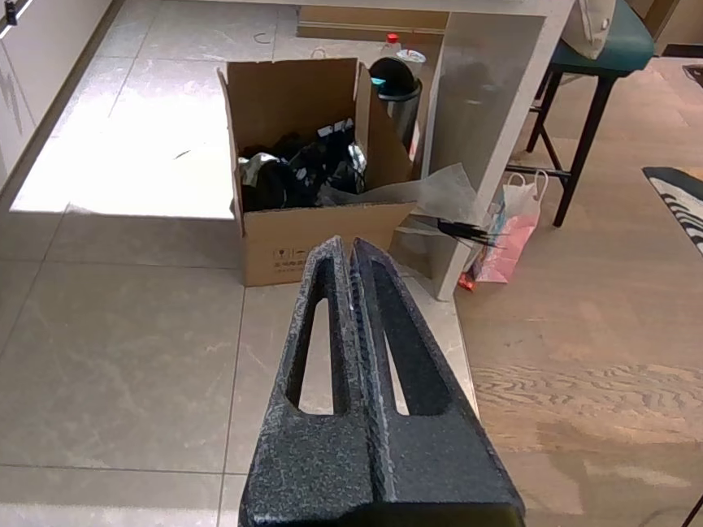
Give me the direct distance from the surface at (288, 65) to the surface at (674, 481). 1.44 m
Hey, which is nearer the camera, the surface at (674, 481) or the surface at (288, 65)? The surface at (674, 481)
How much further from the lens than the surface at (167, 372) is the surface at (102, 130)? 0.55 m
